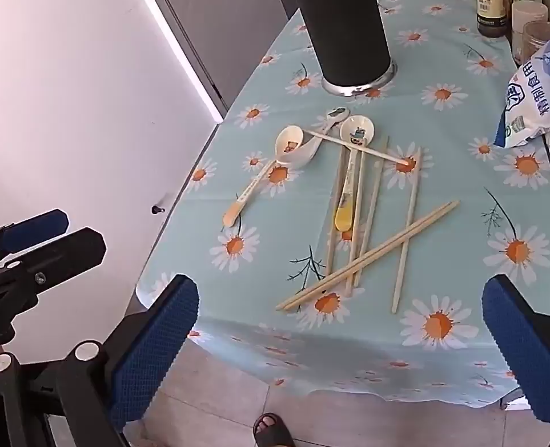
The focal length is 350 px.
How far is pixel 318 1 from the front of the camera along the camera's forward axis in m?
0.374

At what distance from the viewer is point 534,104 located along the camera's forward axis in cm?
28.5

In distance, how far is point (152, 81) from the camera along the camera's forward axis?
1.682m

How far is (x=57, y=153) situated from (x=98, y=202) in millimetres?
319

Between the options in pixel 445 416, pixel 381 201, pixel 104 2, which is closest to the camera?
pixel 381 201

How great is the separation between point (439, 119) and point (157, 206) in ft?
5.581

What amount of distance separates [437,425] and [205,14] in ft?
6.558

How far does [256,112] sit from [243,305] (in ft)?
1.063

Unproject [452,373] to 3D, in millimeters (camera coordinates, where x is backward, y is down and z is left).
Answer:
(-286, 151, -162)

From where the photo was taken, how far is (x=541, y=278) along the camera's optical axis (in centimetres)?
23.1

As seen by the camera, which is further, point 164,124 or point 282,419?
point 164,124

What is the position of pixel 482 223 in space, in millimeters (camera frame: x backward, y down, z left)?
(-285, 4, -191)

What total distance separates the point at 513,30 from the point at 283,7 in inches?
51.85

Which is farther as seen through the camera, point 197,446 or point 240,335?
point 197,446

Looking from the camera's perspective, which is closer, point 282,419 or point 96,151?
point 282,419

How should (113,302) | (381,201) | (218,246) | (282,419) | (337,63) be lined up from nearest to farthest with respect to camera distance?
(381,201) → (218,246) → (337,63) → (282,419) → (113,302)

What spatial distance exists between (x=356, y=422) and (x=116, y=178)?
146.9cm

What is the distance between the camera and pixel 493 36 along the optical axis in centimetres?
42.7

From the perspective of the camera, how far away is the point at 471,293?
0.842 feet

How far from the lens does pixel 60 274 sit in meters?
0.140

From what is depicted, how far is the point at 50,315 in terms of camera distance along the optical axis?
132.6 cm

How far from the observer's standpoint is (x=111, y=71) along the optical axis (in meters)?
1.460

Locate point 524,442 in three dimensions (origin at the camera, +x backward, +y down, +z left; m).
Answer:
(-0.712, 0.711, -0.700)
